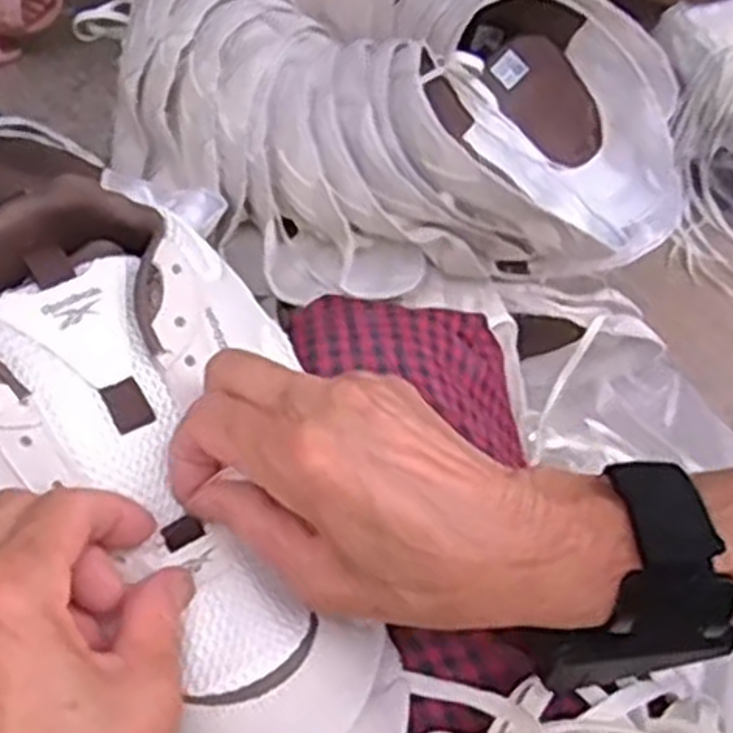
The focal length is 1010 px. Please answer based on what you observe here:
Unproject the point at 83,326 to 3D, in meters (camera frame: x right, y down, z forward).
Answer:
(-0.107, -0.015, 0.370)

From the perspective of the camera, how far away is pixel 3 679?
26.4 cm

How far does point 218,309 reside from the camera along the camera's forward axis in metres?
0.394

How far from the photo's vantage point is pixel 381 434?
32.9cm

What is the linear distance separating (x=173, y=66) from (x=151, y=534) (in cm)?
52.9

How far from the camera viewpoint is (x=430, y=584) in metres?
0.326

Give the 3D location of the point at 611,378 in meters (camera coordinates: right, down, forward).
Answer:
(0.256, 0.012, 1.105)

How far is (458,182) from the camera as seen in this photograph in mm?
760

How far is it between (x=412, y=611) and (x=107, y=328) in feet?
0.500

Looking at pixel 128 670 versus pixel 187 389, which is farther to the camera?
pixel 187 389

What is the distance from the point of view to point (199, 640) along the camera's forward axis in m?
0.352

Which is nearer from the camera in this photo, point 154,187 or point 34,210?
point 34,210

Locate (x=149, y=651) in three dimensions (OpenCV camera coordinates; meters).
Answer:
(-0.069, 0.090, 0.312)

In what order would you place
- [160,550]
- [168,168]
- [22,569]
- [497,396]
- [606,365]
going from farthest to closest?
[606,365] → [168,168] → [497,396] → [160,550] → [22,569]

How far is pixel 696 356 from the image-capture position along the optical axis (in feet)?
3.817

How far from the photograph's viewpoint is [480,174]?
0.749 metres

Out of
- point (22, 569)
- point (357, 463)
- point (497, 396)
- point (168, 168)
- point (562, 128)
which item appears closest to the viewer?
point (22, 569)

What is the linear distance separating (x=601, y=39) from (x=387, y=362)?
1.858 feet

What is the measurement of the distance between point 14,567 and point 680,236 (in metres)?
1.172

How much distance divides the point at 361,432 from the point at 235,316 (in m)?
0.101

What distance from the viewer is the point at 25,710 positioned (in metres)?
0.264

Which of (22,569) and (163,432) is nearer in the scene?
(22,569)

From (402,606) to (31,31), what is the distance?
1354mm
